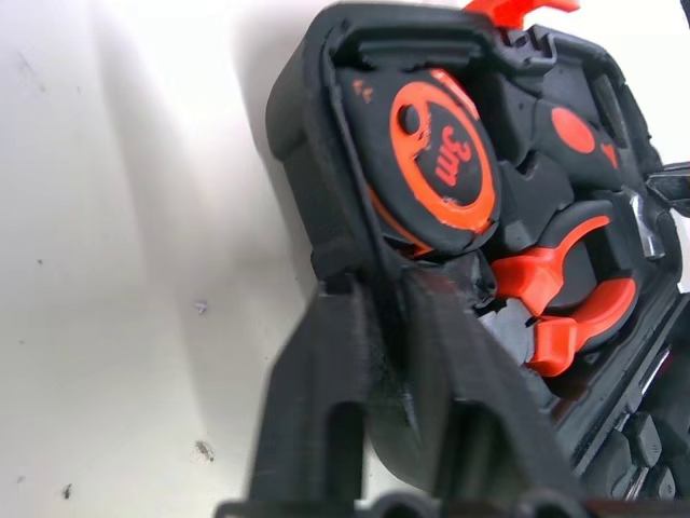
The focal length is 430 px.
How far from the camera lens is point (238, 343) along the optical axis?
0.355 ft

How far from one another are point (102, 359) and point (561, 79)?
0.193 m

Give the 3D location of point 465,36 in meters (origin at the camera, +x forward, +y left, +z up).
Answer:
(0.137, -0.038, 0.073)

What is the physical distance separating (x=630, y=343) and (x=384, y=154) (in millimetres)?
133

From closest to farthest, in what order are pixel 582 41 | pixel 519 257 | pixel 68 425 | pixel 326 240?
pixel 68 425
pixel 326 240
pixel 519 257
pixel 582 41

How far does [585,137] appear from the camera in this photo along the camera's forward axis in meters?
0.170

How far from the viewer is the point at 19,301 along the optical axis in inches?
3.35

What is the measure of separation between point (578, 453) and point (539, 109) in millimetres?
121

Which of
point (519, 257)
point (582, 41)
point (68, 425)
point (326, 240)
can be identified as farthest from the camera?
point (582, 41)

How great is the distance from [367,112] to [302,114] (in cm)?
1.6

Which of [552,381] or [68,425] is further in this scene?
[552,381]

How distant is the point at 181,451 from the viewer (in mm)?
97

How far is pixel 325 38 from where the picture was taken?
10.6 cm

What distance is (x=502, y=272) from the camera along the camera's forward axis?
0.452 ft

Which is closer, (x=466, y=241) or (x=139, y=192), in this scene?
(x=139, y=192)

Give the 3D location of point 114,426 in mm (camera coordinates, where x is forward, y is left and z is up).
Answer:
(90, 49, -35)

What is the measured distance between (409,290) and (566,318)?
0.089m

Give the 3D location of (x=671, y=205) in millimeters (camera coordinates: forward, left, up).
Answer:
(202, -155, 27)

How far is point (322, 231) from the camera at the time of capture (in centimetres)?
10.8

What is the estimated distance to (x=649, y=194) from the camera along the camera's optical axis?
196mm

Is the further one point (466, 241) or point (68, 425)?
point (466, 241)

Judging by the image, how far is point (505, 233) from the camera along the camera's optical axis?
137mm

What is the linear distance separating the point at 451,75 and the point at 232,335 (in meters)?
0.105
